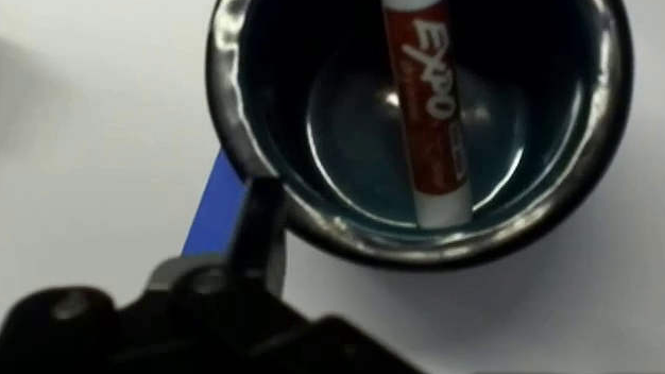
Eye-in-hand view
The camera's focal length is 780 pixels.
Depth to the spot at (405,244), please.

It's roughly 186 mm from the lens.

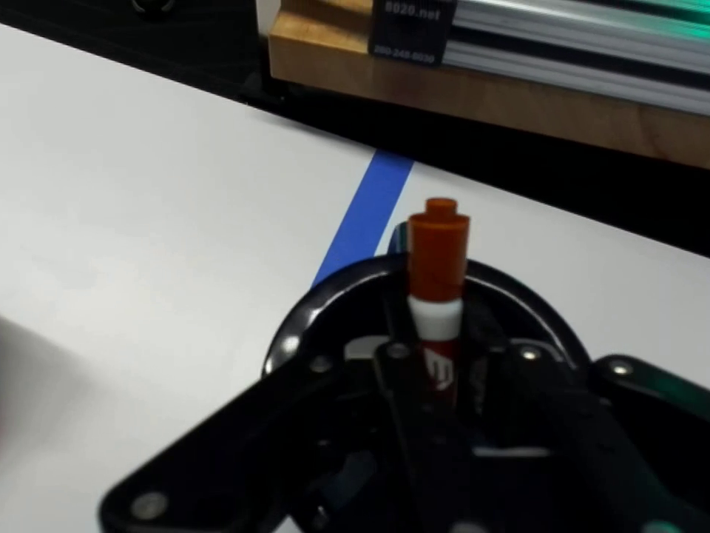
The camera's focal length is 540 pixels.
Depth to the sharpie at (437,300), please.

It's roughly 161 mm from the lens.

